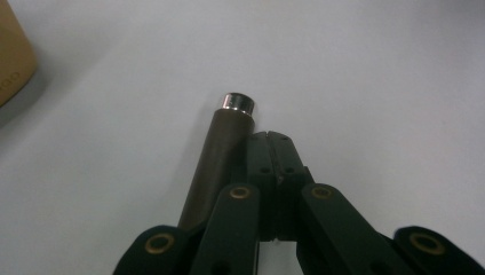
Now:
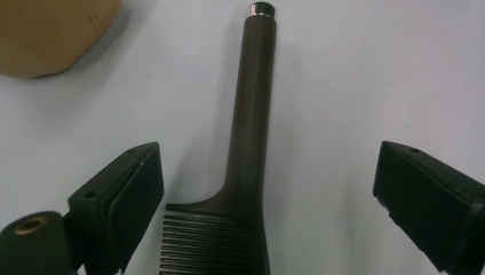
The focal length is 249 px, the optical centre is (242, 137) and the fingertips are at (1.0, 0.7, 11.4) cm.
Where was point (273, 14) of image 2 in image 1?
[252, 109]
